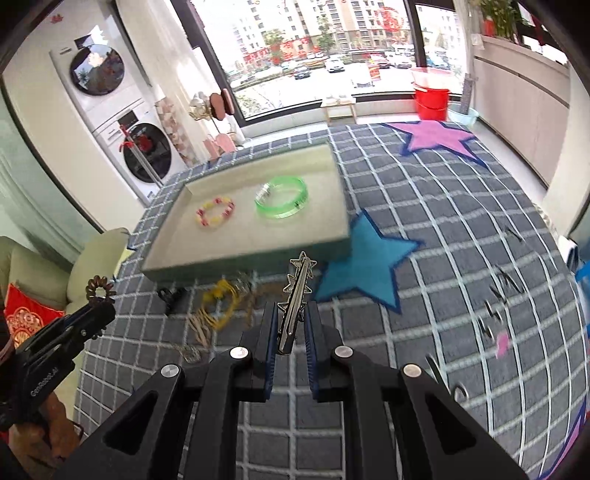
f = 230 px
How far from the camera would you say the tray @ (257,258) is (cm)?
23.8cm.

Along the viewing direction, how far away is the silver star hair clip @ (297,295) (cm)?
12.8cm.

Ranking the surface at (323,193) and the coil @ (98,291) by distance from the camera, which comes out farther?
The surface at (323,193).

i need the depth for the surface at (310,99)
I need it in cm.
171.0cm.

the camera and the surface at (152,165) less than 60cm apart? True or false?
False.

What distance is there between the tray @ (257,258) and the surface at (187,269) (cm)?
9.8cm.

